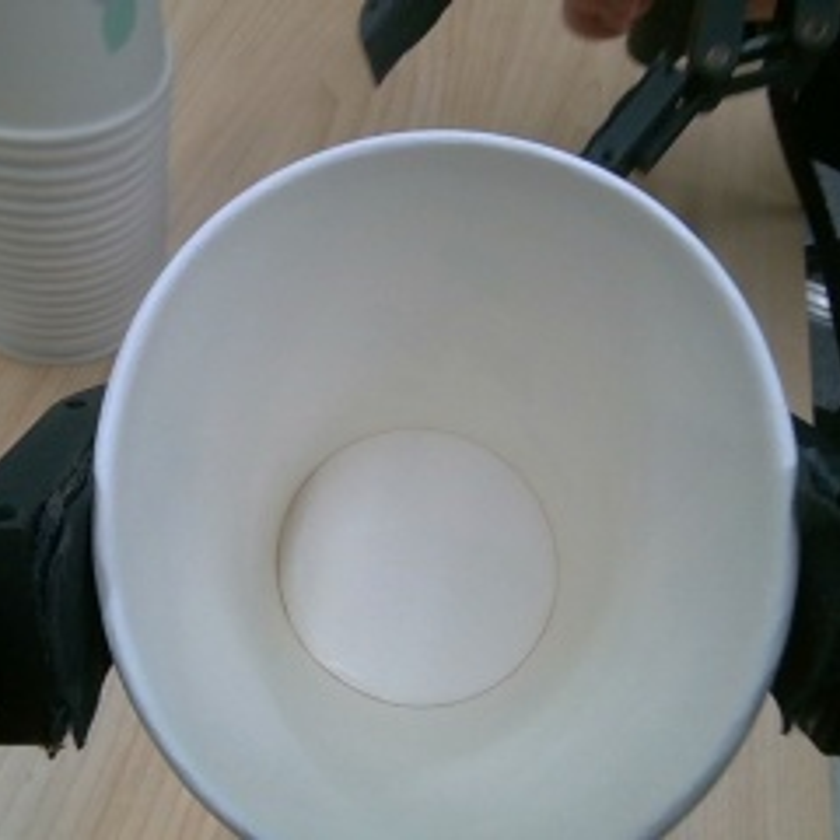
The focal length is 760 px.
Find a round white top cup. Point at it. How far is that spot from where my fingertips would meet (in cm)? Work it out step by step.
Where the fingertips would meet: at (394, 470), depth ≈ 11.4 cm
Round white top cup: at (446, 439), depth ≈ 13.0 cm
Forward = object depth - fingertip depth = 13.0 - 11.4 = 1.6 cm
Right of the fingertips ≈ 1.0 cm
Down from the fingertips ≈ -0.4 cm
Total distance = √(forward² + right² + down²) = √(1.6² + 1.0² + (-0.4)²) = 1.9 cm
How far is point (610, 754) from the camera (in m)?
0.08
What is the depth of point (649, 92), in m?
0.19
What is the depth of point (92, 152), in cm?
19.4
